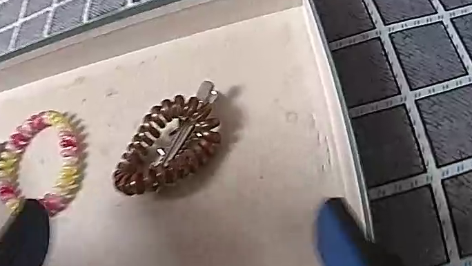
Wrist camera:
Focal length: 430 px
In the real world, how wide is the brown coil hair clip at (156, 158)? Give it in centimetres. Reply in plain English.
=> Something like 3.9 cm.
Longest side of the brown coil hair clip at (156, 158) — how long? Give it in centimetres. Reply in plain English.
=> That's around 5.7 cm.
